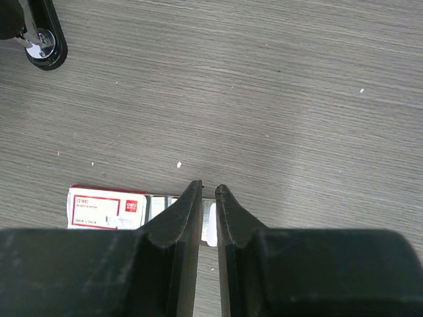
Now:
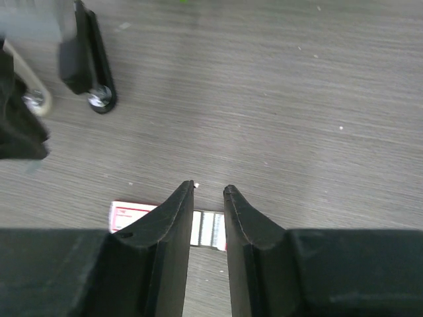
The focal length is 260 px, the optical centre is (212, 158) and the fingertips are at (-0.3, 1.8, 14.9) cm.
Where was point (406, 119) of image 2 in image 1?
out of view
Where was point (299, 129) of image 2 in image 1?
[310, 91]
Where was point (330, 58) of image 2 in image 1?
out of view
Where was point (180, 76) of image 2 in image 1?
[152, 17]
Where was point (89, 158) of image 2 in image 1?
[34, 130]
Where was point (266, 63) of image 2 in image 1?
[267, 1]
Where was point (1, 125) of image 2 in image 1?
out of view
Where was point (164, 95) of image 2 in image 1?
[132, 44]
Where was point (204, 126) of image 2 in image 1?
[187, 88]
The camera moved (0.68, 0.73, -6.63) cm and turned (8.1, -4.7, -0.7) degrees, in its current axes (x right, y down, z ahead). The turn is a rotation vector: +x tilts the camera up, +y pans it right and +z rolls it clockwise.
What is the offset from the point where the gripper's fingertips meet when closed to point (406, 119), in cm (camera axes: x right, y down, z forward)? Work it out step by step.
In image 1: out of view, so can't triangulate
Depth by eye ~ 27.7 cm
Right of the camera ~ 21.0 cm
Down from the camera ~ -4.2 cm
Offset = (right, down, depth) - fingertips = (21.0, -4.2, 27.7) - (-0.3, 1.8, 14.9) = (21.3, -6.0, 12.8) cm
Between the fingers? no
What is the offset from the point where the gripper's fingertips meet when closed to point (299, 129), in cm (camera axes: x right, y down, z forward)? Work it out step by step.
In image 1: (310, 91)
Lens distortion: small
Corrected for the turn = (310, 91) rotated by (-8.1, 4.7, 0.7) degrees = (333, 129)
Shift in x = 333 - 299 = 34 px
Pixels from centre = 333 - 212 = 121 px
Depth = (focal length * move right - pixels from centre * move ahead) / shift = (260 * 0.68 - 121 * (-6.63)) / 34 = (176.8 - (-802.23)) / 34 = 979.03 / 34 = 28.8 cm
Right of the camera = (x - centre x) * depth / focal length = (299 - 212) * 28.8 / 260 = 9.6 cm
Down from the camera = (y - centre y) * depth / focal length = (129 - 158) * 28.8 / 260 = -3.2 cm
Offset = (right, down, depth) - fingertips = (9.6, -3.2, 28.8) - (-0.3, 1.8, 14.9) = (9.9, -5.0, 13.9) cm
Between the fingers? no
